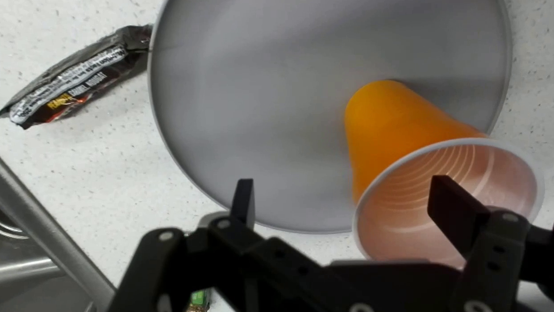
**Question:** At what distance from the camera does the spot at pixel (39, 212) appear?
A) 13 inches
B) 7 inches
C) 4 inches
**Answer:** A)

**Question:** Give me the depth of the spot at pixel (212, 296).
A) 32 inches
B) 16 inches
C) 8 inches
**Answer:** B)

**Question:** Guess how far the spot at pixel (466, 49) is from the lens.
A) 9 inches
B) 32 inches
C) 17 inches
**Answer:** A)

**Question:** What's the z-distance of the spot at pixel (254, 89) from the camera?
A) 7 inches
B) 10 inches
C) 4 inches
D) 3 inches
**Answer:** B)

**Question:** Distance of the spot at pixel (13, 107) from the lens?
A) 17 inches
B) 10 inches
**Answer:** B)

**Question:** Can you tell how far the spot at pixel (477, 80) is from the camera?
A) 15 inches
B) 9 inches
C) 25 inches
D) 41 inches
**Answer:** B)

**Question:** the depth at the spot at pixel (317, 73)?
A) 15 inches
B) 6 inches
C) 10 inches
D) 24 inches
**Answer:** C)

